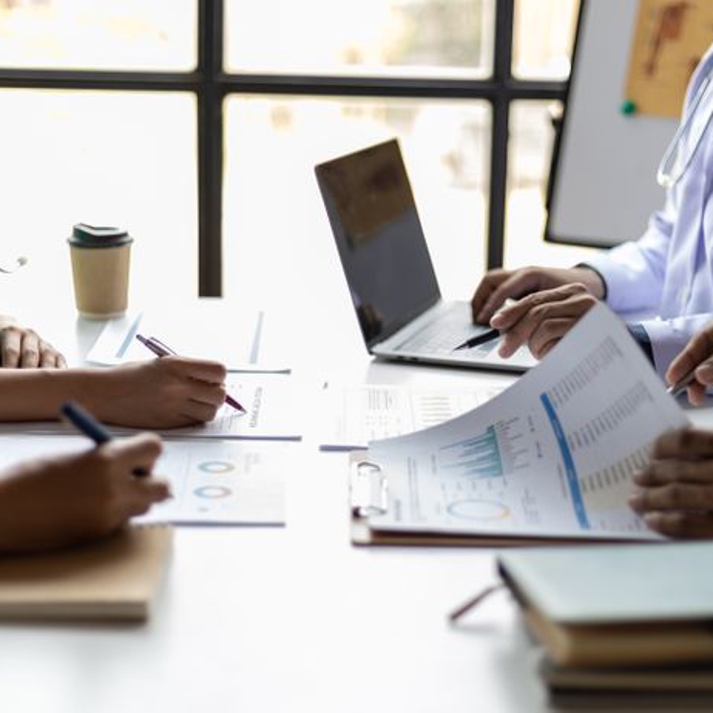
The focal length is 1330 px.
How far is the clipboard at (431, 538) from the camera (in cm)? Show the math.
Endpoints: (348, 534), (644, 540)
True span ≈ 26.0 cm
Apparent span = √((644 - 348)² + (540 - 534)²) = 296 px
Depth = focal length · true span / apparent span = 1330 · 26.0 / 296 = 116.8 cm
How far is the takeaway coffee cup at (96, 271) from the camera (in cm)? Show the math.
Endpoints: (100, 225), (100, 319)
True span ≈ 14.1 cm
Apparent span = 319 - 225 = 94 px
Depth = focal length · true span / apparent span = 1330 · 14.1 / 94 = 199.5 cm
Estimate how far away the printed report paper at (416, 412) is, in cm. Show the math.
Endpoints: (323, 393), (498, 393)
True span ≈ 20.7 cm
Apparent span = 498 - 323 = 175 px
Depth = focal length · true span / apparent span = 1330 · 20.7 / 175 = 157.3 cm
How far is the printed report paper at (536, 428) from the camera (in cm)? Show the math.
Endpoints: (370, 442), (653, 442)
True span ≈ 26.7 cm
Apparent span = 653 - 370 = 283 px
Depth = focal length · true span / apparent span = 1330 · 26.7 / 283 = 125.5 cm
